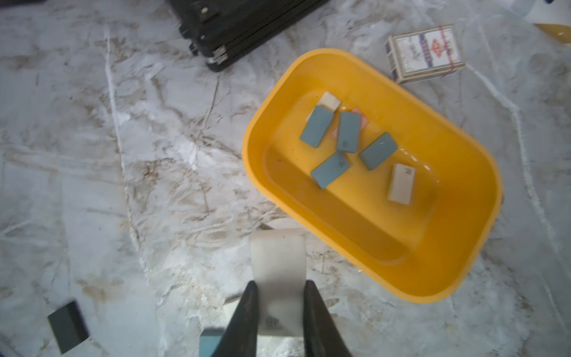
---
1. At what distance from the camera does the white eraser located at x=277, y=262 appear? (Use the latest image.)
Approx. 86 millimeters.
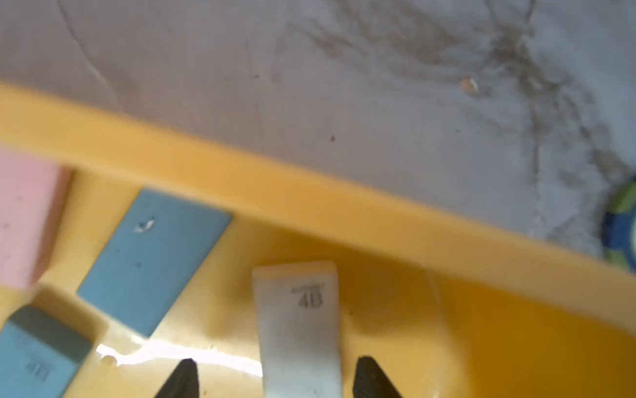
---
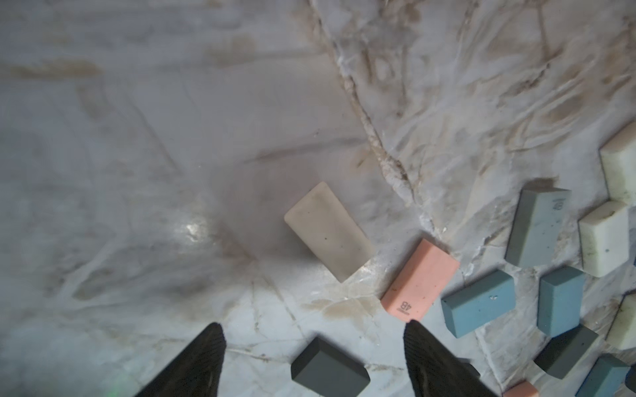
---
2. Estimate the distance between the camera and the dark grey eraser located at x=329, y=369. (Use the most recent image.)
Approx. 130 millimeters.
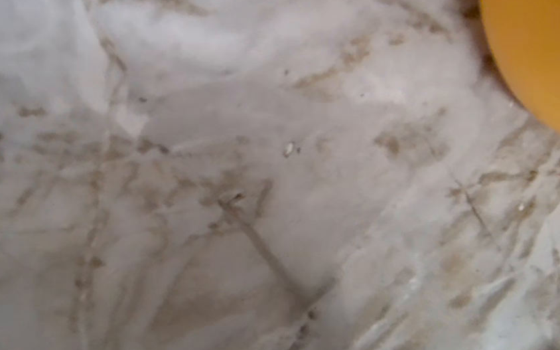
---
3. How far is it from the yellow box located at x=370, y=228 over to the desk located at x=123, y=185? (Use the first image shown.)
Approx. 316 millimeters.
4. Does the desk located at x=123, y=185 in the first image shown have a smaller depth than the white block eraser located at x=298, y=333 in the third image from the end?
No.
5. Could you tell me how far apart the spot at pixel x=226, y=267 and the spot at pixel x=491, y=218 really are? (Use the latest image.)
Approx. 72 millimeters.
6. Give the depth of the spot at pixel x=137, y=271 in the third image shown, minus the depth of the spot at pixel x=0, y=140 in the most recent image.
23 millimeters.
